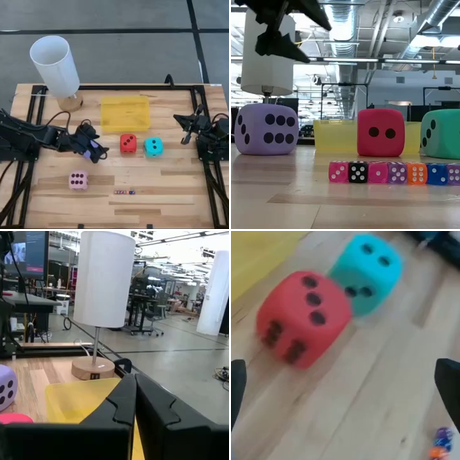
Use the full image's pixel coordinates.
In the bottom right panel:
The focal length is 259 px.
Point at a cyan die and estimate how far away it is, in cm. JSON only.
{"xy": [365, 273], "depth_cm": 31.4}
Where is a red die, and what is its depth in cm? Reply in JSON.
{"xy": [302, 318], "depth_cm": 24.3}
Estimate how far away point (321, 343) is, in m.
0.25
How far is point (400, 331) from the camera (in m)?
0.39
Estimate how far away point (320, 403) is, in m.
0.29
